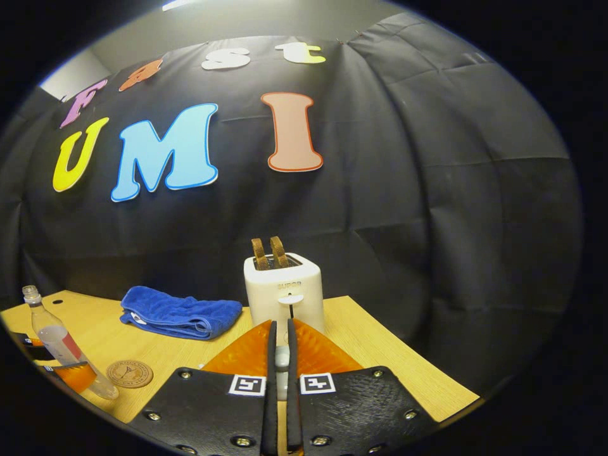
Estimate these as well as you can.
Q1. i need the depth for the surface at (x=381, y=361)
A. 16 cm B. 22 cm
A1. B

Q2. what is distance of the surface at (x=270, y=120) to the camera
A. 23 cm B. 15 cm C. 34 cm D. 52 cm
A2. D

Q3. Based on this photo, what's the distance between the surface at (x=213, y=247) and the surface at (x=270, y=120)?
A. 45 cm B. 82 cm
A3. A

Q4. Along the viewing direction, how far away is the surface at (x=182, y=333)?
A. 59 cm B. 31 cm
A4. B

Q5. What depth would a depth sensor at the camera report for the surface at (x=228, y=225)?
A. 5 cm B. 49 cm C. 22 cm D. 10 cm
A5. B

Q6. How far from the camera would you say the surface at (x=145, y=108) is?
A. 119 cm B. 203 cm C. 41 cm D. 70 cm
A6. C

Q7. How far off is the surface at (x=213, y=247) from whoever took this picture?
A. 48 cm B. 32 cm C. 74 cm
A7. A

